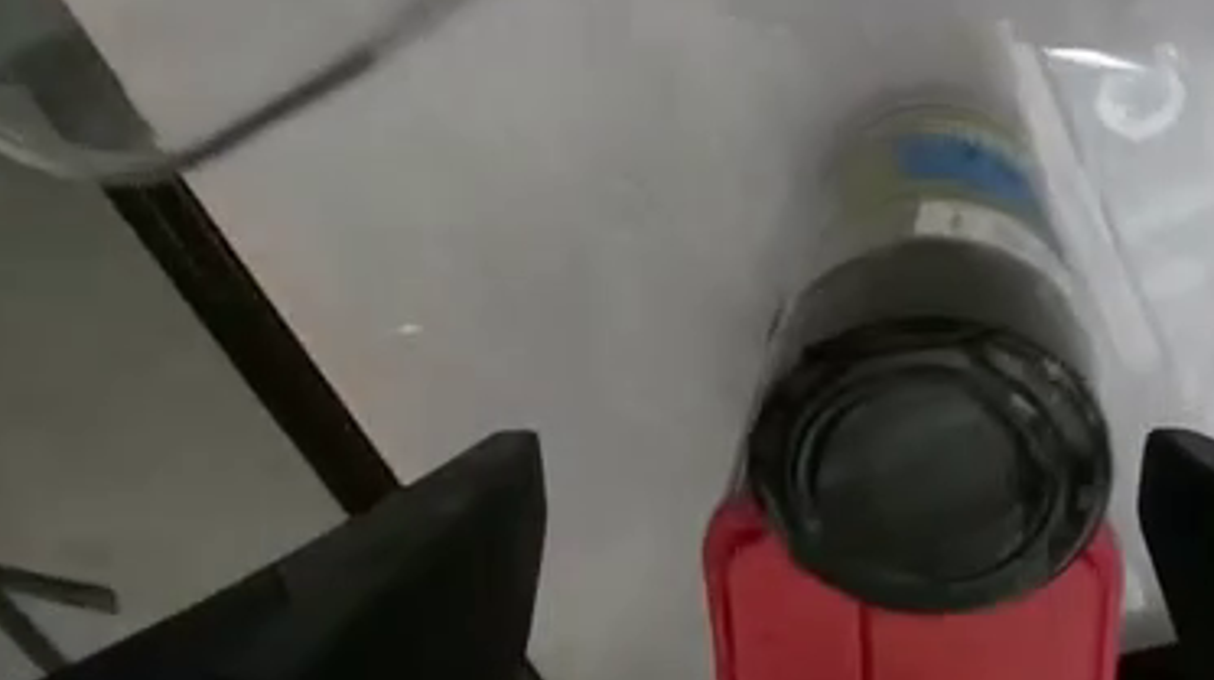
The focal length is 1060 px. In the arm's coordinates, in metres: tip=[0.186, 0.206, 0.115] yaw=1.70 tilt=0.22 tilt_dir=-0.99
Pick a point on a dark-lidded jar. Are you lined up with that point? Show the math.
Dark-lidded jar: pixel (932, 450)
Spot straight below the gripper: (876, 386)
Error right in the image: about 0.008 m
Error up in the image: about -0.008 m
Image right, in the arm's axes = (cos(yaw), sin(yaw)) = (cos(1.70), sin(1.70)) = (-0.129, 0.992)
Image up, in the arm's axes = (-sin(yaw), cos(yaw)) = (-0.992, -0.129)
Move = error right * image right + error up * image up = 0.008 * (-0.129, 0.992) + (-0.008) * (-0.992, -0.129) = (0.007, 0.009) m
New position = tip + move = (0.186, 0.206) + (0.007, 0.009) = (0.193, 0.215) m
Length of the move = sqrt(0.007^2 + 0.009^2) = 0.011 m
Lined up (within 0.02 m)? 0.011 < 0.02, so yes
